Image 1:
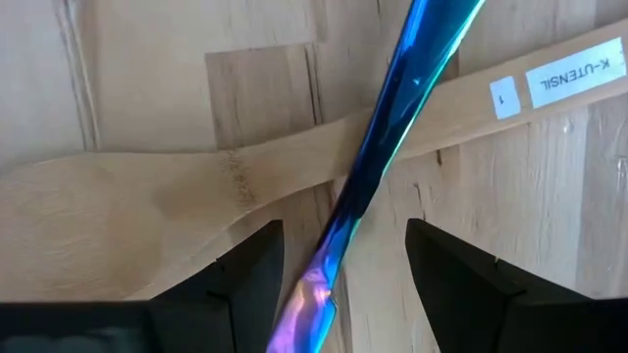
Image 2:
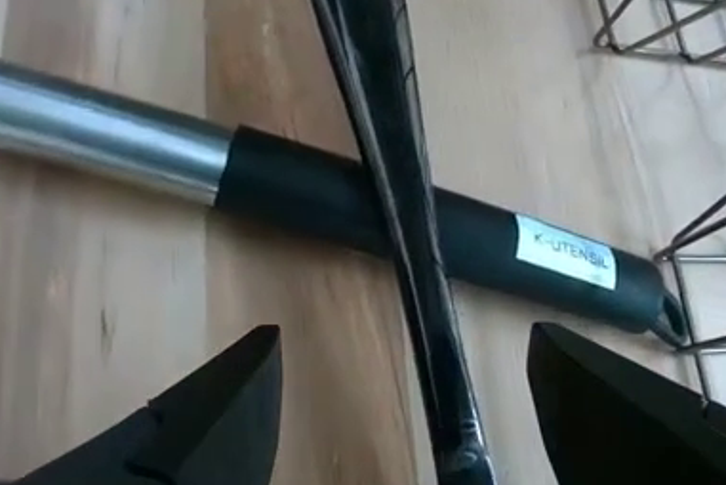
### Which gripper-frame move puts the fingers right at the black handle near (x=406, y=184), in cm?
0.1 cm left, then 2.5 cm up, then 1.5 cm forward.

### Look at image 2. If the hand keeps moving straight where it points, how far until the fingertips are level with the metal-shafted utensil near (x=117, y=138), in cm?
0.9 cm.

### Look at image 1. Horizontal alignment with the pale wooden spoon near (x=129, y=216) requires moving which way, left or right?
Left.

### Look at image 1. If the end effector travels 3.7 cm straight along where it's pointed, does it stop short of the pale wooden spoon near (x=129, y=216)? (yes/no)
No.

